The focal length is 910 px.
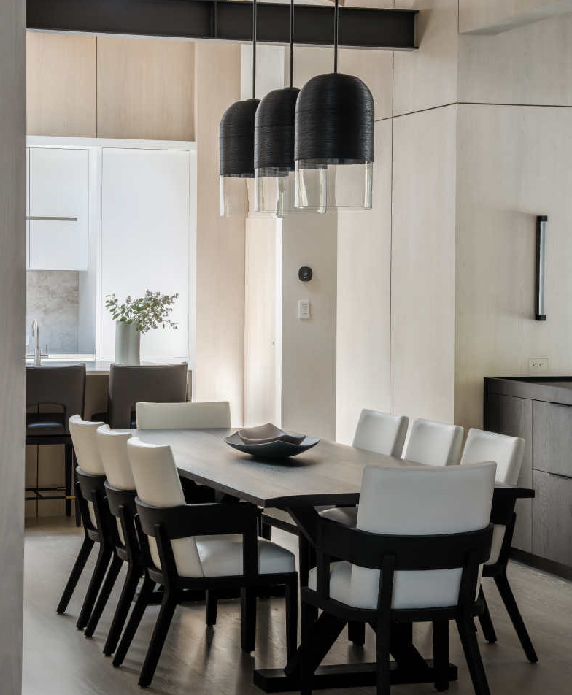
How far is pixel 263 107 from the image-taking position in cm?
357

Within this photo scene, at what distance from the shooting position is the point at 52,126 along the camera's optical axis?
26.2 feet

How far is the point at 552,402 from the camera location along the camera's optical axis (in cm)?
466

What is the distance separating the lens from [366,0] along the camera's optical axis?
20.0 feet

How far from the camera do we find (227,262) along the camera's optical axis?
324 inches

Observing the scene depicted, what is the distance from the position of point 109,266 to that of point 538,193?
412cm

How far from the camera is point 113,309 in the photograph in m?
6.17

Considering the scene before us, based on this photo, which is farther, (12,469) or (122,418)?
(122,418)

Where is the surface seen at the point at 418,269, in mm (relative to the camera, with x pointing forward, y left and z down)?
(5487, -795, -467)

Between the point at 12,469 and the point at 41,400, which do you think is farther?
the point at 41,400

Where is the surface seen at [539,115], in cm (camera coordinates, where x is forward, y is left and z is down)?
(514, -142, -130)

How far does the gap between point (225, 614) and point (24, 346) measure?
270 centimetres

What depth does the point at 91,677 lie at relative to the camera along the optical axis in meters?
3.24

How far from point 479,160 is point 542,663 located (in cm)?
281

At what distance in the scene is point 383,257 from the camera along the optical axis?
5.85 metres

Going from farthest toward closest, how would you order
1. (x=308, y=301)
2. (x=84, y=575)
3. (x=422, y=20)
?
(x=308, y=301) → (x=422, y=20) → (x=84, y=575)

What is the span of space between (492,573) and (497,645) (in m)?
0.45

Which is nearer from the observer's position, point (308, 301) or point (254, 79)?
point (254, 79)

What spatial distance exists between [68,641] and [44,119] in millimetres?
5535

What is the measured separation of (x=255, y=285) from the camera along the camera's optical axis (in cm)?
798

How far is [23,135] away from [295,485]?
1842 mm

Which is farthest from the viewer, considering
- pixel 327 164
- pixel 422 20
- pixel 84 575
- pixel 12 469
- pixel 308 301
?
pixel 308 301

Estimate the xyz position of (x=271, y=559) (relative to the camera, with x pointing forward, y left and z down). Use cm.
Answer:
(327, 5, 76)
